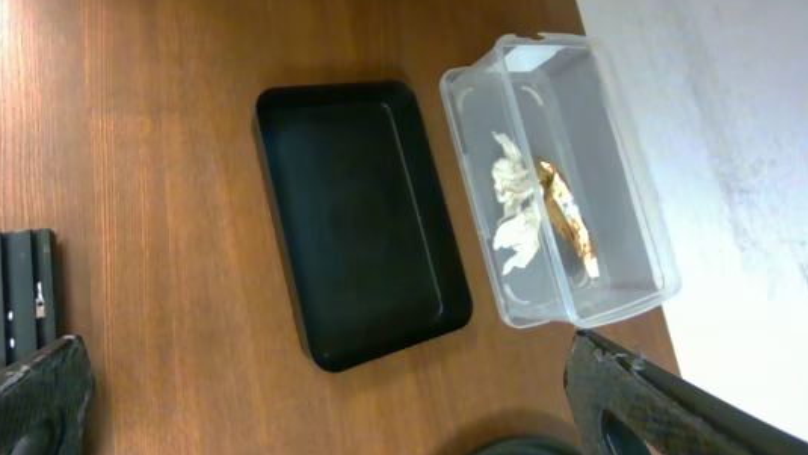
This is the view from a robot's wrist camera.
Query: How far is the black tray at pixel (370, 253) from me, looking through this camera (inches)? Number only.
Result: 20.1
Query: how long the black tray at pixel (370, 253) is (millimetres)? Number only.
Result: 280
